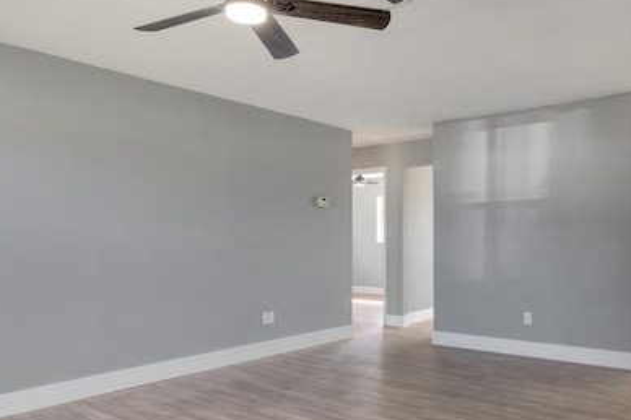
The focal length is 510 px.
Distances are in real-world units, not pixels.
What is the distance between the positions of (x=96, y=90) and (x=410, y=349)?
4001 millimetres

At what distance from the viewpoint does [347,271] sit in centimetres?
642

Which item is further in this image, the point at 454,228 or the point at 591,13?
the point at 454,228

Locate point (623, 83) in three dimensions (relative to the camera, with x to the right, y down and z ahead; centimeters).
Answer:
(270, -110, 434)

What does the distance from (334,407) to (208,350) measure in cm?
168

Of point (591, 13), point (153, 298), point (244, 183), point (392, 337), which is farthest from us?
point (392, 337)

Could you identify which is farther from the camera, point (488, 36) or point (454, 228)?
point (454, 228)

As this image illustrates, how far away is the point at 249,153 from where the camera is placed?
5.38m

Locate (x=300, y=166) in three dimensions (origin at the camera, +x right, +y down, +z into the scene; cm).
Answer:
(-16, -49, 592)

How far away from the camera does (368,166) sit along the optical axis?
770 cm

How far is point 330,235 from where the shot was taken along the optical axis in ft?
20.5

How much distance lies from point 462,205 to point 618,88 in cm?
197

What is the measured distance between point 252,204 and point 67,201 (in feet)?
5.98

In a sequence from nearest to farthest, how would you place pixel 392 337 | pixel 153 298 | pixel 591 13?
pixel 591 13 < pixel 153 298 < pixel 392 337

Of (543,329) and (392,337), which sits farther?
(392,337)

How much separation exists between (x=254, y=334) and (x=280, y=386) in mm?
1119

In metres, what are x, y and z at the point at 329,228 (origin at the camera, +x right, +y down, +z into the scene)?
(0.18, 0.24, 6.25)

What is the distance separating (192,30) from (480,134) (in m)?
3.48

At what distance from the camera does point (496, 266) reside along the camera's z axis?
548cm

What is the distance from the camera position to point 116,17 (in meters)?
3.29

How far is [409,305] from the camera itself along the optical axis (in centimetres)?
719

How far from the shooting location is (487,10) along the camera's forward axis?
298 cm

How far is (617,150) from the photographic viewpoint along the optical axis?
469 centimetres
